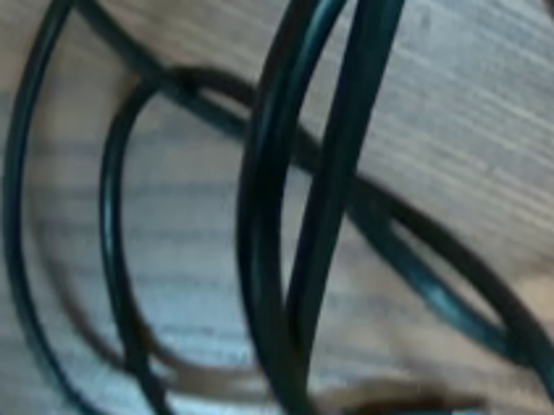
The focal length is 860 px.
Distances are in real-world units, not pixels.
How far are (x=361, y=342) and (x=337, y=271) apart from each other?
0.072ft

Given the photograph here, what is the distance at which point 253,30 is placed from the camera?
0.683 ft

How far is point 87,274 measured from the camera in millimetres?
227

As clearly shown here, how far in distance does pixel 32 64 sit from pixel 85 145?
0.024 m

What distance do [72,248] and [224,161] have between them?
46 mm

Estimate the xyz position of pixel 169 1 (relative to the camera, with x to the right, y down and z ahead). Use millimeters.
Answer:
(-26, -50, 206)

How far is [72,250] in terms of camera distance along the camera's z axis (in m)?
0.225

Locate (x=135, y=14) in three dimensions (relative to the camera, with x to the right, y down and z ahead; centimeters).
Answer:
(-3.4, -4.7, 20.6)

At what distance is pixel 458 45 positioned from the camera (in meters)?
0.212

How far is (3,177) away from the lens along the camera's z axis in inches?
8.49

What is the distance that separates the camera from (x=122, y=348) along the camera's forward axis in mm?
233

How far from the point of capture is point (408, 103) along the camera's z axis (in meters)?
0.216

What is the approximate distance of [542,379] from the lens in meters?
0.237

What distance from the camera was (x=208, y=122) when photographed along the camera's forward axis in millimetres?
215

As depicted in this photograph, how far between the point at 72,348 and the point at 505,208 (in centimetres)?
12.1

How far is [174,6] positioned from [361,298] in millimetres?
91

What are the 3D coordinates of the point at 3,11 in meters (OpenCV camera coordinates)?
(-0.066, -0.048, 0.205)
